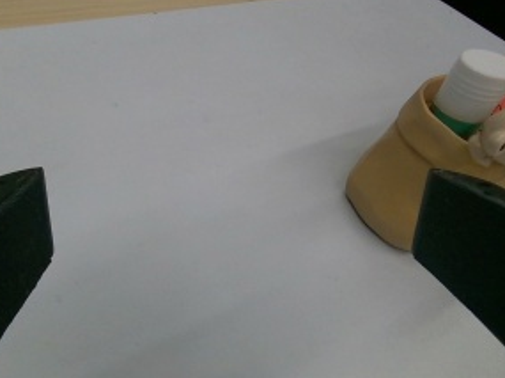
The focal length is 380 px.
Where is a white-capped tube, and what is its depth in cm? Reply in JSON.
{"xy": [481, 82], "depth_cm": 17.0}
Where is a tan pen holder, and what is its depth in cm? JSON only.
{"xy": [406, 187], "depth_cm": 20.5}
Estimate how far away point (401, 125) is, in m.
0.202
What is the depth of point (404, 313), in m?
0.202
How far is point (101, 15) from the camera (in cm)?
37.1
